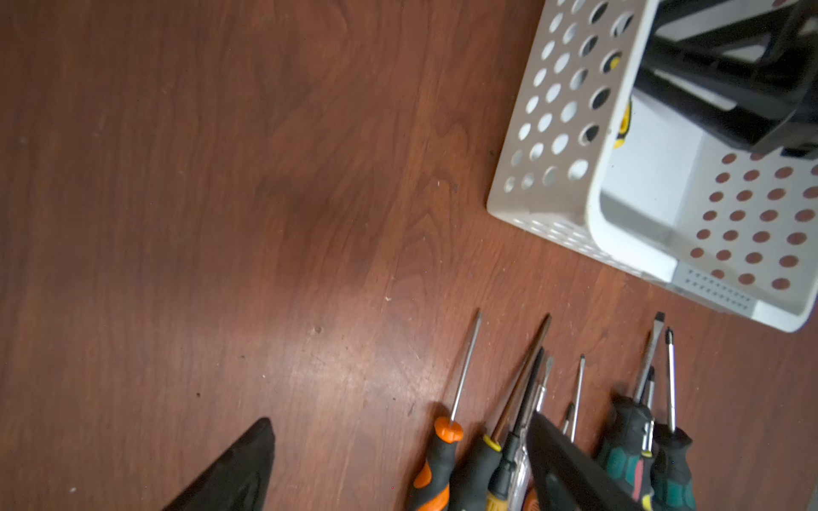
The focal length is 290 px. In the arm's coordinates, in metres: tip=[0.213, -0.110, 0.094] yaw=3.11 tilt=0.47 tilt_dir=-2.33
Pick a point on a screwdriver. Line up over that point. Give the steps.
Screwdriver: pixel (430, 486)
Spot straight below the gripper: (355, 332)
Offset right in the image ≈ 0.046 m
Offset up in the image ≈ -0.104 m
Image right, in the arm's axes = (cos(yaw), sin(yaw)) = (cos(3.11), sin(3.11)) = (-1.000, 0.032)
Image up, in the arm's axes = (-sin(yaw), cos(yaw)) = (-0.032, -1.000)
Move = offset right × image right + offset up × image up = 0.046 × (-1.000, 0.032) + (-0.104) × (-0.032, -1.000) = (-0.043, 0.105) m
Target = tip + move = (0.213, -0.110) + (-0.043, 0.105) = (0.170, -0.005) m
Length of the move = √((-0.043)² + 0.105²) = 0.113 m
Lined up already (within 0.02 m)? 0.113 ≥ 0.02, so no
